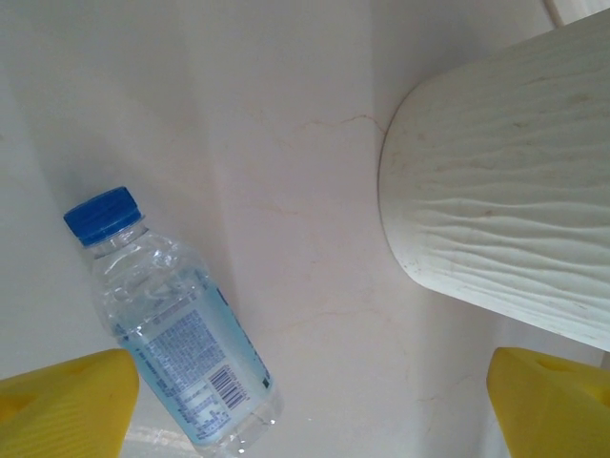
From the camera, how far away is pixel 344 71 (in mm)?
295

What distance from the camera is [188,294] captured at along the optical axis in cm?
18.9

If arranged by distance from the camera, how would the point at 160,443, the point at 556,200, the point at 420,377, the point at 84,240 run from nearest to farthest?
1. the point at 84,240
2. the point at 556,200
3. the point at 160,443
4. the point at 420,377

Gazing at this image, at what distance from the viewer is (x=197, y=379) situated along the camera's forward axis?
191mm

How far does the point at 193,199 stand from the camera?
23.8 centimetres

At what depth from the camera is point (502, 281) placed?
0.810 feet

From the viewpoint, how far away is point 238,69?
247 millimetres

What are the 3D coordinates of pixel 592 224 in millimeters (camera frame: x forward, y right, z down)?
(188, 145, -2)

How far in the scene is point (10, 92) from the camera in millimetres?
183

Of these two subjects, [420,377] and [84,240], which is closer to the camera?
[84,240]

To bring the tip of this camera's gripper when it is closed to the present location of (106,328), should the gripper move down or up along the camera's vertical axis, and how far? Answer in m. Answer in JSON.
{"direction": "down", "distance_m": 0.022}

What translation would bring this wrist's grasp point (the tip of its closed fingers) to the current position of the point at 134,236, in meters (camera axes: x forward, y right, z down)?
(0.100, -0.090, -0.031)

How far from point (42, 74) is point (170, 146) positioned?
0.070 m

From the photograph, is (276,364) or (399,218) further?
(399,218)

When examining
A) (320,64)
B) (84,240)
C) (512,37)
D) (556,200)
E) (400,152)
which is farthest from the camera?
(512,37)

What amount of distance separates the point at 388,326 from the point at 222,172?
0.210 m

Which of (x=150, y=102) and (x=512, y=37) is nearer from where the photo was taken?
(x=150, y=102)

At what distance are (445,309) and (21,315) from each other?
361 millimetres

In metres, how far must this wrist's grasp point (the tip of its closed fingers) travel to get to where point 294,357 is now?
0.209

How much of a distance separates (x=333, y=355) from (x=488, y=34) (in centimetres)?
36.9

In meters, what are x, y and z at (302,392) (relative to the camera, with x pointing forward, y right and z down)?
(0.299, -0.002, 0.132)

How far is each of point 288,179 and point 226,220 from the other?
0.056 m

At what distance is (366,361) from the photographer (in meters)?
0.337

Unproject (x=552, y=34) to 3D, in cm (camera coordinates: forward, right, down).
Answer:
(23.9, 15.9, -12.5)

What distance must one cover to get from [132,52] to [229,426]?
0.704 feet

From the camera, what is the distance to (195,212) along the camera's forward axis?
0.239 m

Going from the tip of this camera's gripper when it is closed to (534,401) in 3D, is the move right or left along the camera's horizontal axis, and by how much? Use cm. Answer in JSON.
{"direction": "right", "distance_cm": 4.6}
